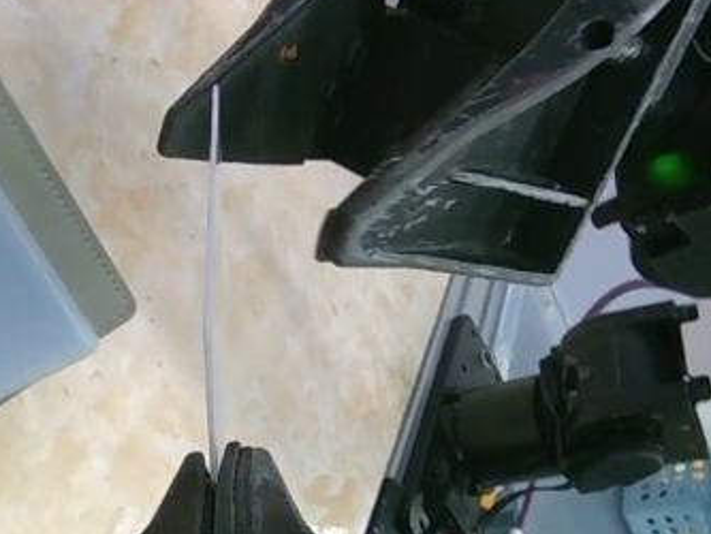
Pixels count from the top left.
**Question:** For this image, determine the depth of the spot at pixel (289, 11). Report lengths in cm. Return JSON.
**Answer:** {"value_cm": 24.9}

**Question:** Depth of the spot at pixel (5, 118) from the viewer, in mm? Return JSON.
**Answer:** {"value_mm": 237}

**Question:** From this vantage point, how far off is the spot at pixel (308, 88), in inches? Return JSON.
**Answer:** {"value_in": 10.7}

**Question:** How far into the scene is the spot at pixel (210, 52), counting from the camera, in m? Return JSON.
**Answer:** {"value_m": 0.467}

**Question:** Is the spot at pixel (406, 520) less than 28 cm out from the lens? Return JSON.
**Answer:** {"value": false}

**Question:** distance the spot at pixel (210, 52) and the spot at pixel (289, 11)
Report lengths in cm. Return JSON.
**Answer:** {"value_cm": 22.9}

